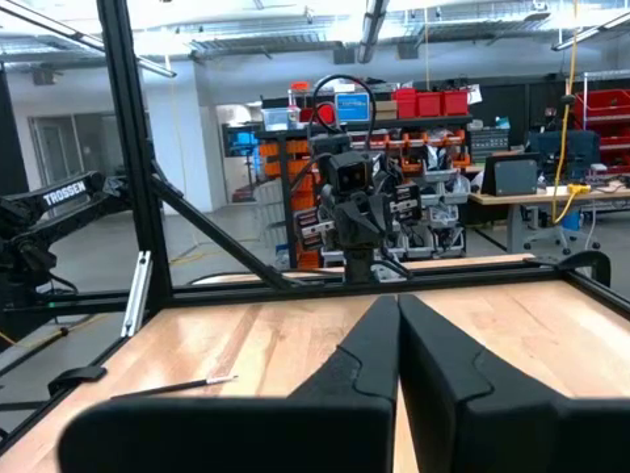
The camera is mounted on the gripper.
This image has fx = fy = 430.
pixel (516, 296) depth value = 0.67m.
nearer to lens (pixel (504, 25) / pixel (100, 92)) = Pixel (504, 25).
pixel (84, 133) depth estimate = 5.30m.
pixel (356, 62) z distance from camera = 5.00m.
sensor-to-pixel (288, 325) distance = 0.66m.
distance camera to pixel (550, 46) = 4.65m.
